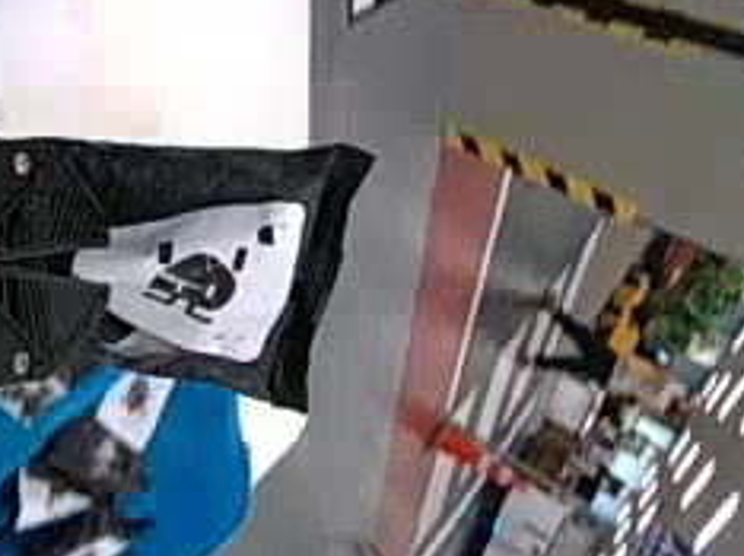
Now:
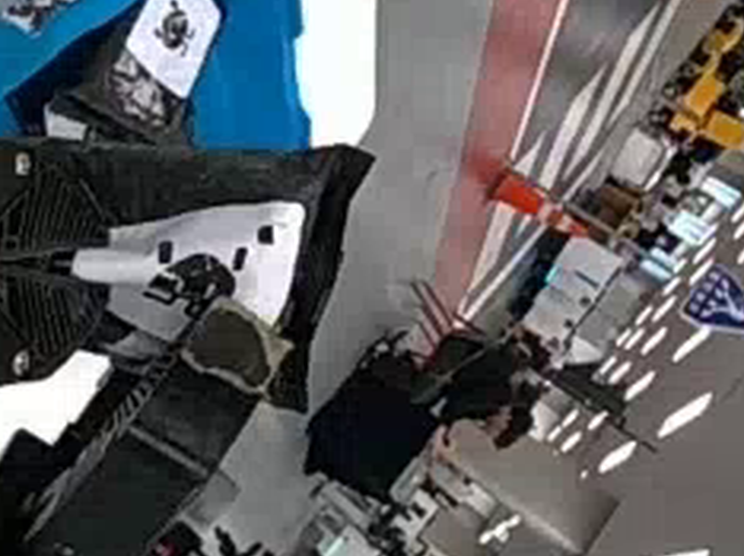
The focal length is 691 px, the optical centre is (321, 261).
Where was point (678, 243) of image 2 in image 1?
[621, 486]
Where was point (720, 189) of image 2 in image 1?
[653, 428]
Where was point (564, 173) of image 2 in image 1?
[501, 421]
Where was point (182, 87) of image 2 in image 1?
[140, 438]
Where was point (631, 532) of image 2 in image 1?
out of view
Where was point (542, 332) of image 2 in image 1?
out of view
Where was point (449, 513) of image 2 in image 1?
out of view
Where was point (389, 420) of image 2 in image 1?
out of view
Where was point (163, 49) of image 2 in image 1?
[126, 410]
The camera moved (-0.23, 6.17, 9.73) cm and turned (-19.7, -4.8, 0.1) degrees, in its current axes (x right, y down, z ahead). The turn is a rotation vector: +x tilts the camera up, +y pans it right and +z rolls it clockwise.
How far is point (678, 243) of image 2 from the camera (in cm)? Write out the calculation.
Same point in image 1: (621, 486)
Lens distortion: small
Without the rotation = (621, 486) rotated by (19.7, 4.8, -0.1) degrees = (676, 244)
Shift in x = 676 - 678 = -2 px, too small to triangulate
Depth ≈ 866.0 cm
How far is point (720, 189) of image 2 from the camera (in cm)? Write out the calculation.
Same point in image 1: (653, 428)
Lens distortion: small
Without the rotation = (653, 428) rotated by (19.7, 4.8, -0.1) degrees = (719, 188)
Shift in x = 719 - 720 = -1 px, too small to triangulate
Depth ≈ 888.2 cm
